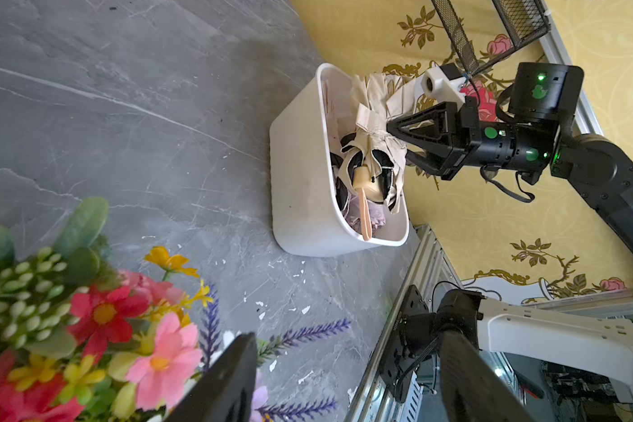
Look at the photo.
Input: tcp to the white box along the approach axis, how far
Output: 26 cm
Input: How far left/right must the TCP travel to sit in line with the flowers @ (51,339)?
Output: Left 11 cm
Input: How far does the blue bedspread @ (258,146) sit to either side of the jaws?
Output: Not in the image
